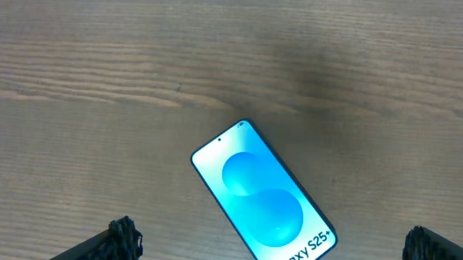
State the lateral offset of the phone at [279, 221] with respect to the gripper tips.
Right 0.009 m.

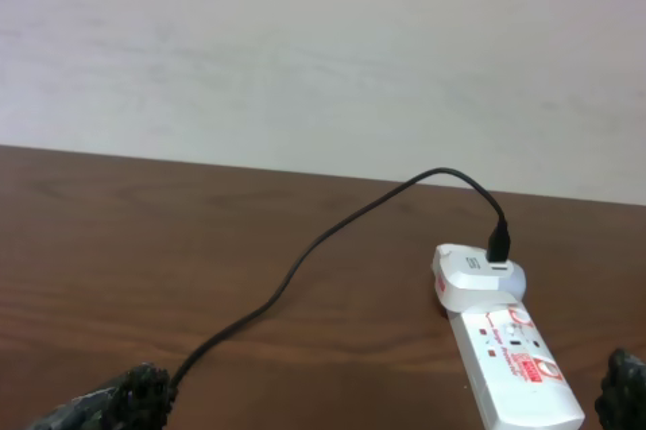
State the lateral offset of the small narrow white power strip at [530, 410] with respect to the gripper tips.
Right 0.098 m.

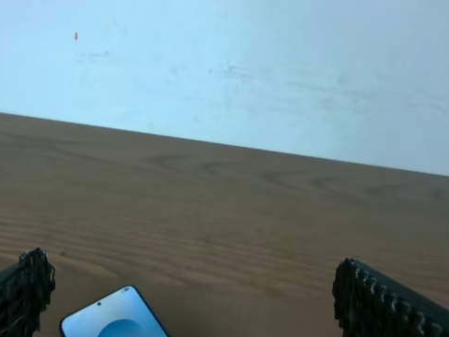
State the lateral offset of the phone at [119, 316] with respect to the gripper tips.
Left 0.066 m.

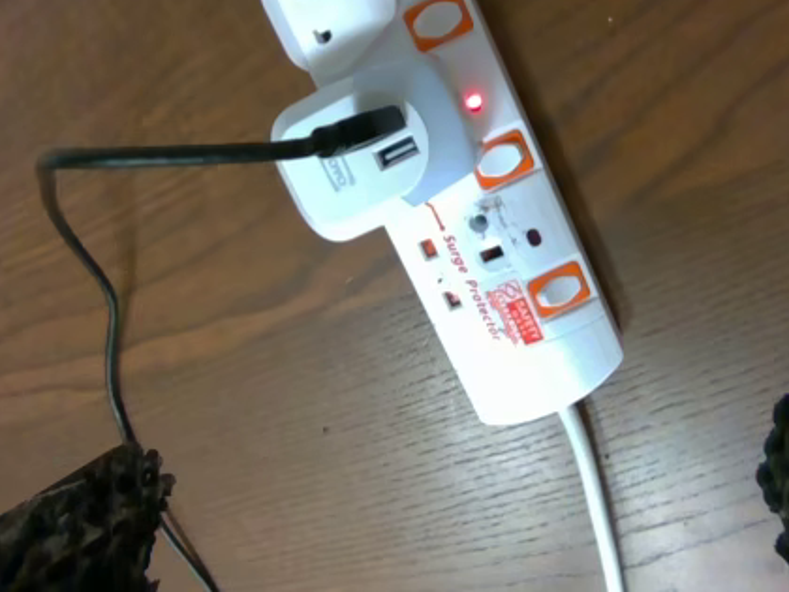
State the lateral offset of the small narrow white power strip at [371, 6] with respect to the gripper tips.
Left 0.025 m.

